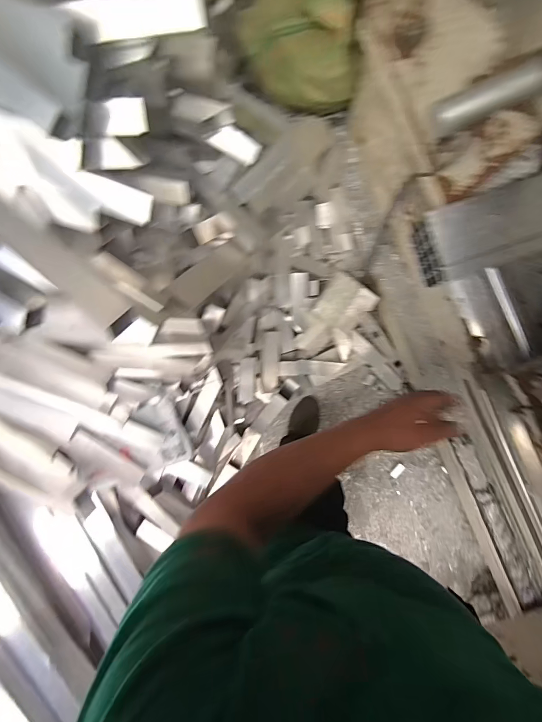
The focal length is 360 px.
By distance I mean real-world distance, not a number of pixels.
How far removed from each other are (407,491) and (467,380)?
49.9cm

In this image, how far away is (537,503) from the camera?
0.88 meters

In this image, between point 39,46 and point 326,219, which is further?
point 326,219

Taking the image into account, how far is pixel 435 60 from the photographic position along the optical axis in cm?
57.7

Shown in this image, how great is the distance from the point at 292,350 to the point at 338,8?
2.755 ft

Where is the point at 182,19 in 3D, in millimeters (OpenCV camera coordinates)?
(-141, -542, 566)

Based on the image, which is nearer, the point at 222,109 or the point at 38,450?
the point at 222,109

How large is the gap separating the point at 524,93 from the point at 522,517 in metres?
1.11

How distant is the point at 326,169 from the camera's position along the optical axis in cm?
108.5

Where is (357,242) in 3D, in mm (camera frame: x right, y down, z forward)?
(269, -371, 1118)

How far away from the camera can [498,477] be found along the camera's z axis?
42.40 inches

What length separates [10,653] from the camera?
3.004ft

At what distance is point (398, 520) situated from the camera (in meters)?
1.30

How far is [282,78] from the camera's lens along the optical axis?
38.22 inches

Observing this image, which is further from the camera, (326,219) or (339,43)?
(326,219)

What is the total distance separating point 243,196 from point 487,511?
1164mm

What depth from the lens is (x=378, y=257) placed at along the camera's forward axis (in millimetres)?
1091

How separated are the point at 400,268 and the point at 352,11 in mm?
592

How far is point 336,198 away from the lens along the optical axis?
1088 mm

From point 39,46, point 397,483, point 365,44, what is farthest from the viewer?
point 397,483

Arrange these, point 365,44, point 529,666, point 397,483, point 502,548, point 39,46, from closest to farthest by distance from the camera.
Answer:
1. point 39,46
2. point 365,44
3. point 529,666
4. point 502,548
5. point 397,483

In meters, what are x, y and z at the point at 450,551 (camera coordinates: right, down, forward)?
(0.652, 0.695, 1.300)

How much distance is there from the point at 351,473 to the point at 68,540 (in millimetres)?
948
